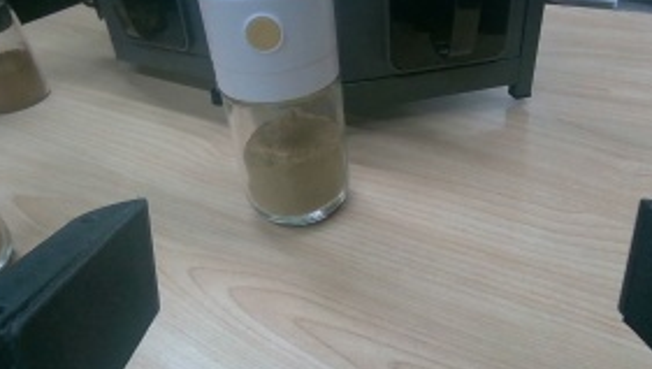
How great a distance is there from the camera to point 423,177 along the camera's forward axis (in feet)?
1.04

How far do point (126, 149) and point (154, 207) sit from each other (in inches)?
3.37

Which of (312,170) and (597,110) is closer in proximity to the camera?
(312,170)

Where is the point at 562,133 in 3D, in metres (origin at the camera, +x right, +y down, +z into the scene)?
(0.163, -0.035, 0.340)

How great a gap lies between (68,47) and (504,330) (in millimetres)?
580

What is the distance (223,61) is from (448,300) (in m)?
0.15

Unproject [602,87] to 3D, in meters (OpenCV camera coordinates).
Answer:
(0.216, -0.076, 0.385)

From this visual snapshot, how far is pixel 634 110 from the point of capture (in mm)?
354

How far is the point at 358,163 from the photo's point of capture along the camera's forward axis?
33.7 centimetres

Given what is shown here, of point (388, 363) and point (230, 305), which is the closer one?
point (388, 363)

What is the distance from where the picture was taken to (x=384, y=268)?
25.8cm

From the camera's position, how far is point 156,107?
0.43m

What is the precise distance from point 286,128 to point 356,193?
82mm

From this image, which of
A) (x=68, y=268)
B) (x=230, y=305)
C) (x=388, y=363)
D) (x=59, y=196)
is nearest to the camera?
(x=68, y=268)

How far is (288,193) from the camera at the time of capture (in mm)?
270

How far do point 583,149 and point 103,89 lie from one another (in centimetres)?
41.5

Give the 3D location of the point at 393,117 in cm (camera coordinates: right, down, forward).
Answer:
(5.1, -5.1, 38.2)

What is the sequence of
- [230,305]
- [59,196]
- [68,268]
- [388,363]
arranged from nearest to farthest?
[68,268]
[388,363]
[230,305]
[59,196]

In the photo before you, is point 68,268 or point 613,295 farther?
point 613,295

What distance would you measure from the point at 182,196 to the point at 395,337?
0.17 metres

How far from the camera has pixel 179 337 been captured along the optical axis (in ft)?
0.78

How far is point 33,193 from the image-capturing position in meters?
0.35

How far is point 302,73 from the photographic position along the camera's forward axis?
8.97 inches
